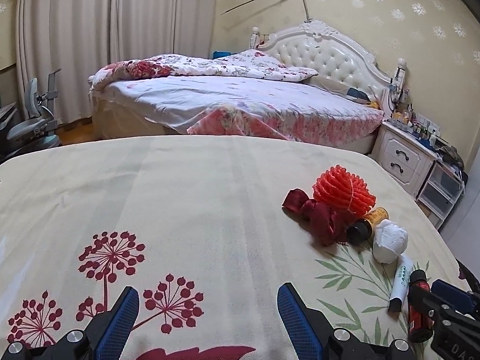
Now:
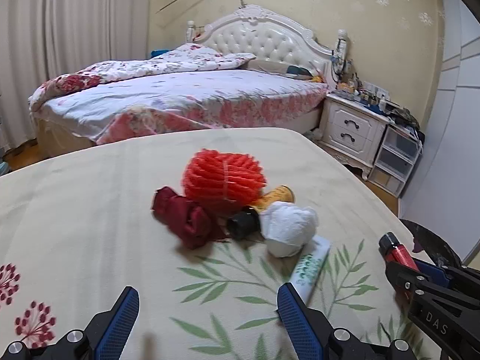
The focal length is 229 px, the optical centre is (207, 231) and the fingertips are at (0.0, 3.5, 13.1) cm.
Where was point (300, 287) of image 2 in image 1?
[403, 288]
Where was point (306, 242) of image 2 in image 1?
[399, 254]
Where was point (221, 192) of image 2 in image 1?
[347, 203]
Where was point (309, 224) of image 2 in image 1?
[406, 240]
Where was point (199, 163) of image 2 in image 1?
[336, 176]
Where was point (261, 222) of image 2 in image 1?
[376, 233]
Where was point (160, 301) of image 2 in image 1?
[307, 285]
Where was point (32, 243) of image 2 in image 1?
[154, 214]
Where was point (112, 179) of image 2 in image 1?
[231, 170]
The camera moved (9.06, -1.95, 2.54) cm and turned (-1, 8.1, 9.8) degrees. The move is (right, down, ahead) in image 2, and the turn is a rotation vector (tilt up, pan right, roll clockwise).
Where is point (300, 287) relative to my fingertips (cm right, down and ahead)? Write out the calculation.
In image 1: (403, 288)
Lens distortion: too large to triangulate
Depth ≈ 13.6 cm
Right of the camera ≈ 6.0 cm
Down from the camera ≈ 3.7 cm
From the fingertips = (right, down, depth) − fingertips = (6.0, 3.7, 13.6) − (0.0, 3.5, 13.1) = (6.0, 0.2, 0.5) cm
If I closed now, would that point be between the fingertips? no
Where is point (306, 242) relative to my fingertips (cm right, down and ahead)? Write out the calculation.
In image 1: (399, 254)
Lens distortion: too large to triangulate
Depth ≈ 16.5 cm
Right of the camera ≈ 7.6 cm
Down from the camera ≈ 0.9 cm
From the fingertips = (right, down, depth) − fingertips = (7.6, 0.9, 16.5) − (0.0, 3.5, 13.1) = (7.6, -2.6, 3.4) cm
If I closed now, would that point be between the fingertips? no
